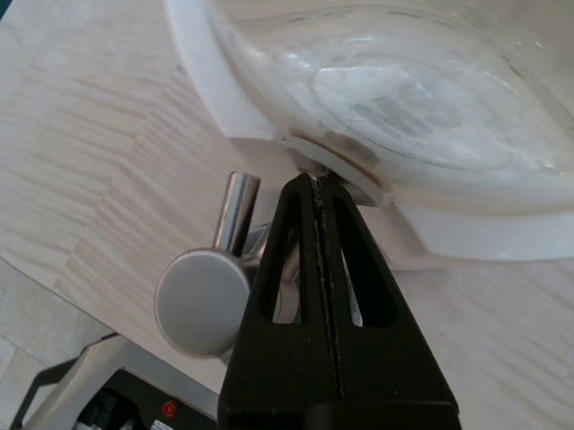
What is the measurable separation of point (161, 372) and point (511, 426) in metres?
0.645

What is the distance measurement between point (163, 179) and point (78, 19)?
17.9cm

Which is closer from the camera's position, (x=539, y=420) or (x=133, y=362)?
(x=539, y=420)

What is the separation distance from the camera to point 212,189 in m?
0.372

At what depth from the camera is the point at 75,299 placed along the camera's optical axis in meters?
0.374

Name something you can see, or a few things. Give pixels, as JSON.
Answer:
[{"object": "tap", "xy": [204, 299]}]

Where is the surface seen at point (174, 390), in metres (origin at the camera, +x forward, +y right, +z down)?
(0.813, -0.212, 0.326)

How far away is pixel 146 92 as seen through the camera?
0.388m

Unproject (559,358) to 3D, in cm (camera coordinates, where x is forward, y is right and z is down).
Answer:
(34.0, 20.6, 10.9)

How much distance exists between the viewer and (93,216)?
0.379 metres

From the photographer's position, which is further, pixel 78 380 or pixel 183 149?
pixel 78 380

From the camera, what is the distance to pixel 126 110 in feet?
1.274

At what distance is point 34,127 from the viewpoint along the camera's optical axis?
1.293ft

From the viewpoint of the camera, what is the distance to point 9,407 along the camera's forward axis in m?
1.164

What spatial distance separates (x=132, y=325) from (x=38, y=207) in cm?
13.7

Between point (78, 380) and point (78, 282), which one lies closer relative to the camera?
point (78, 282)

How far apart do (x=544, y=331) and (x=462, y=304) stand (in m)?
0.063

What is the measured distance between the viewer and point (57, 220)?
38.2 centimetres
